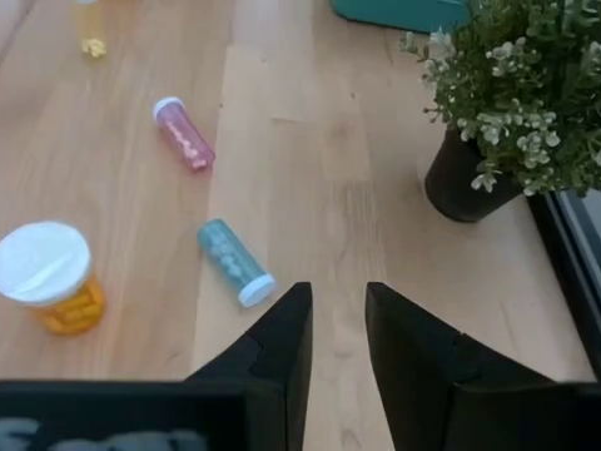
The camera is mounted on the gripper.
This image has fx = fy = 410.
1. depth from camera for pixel (364, 388)
I need it in meters. Just the number.
0.264
2. From where the camera sits, does pixel (546, 177) lie nearer than pixel (172, 40)?
yes
3. Which of the two, pixel (354, 229) or pixel (463, 113), is further from the camera?
pixel (354, 229)
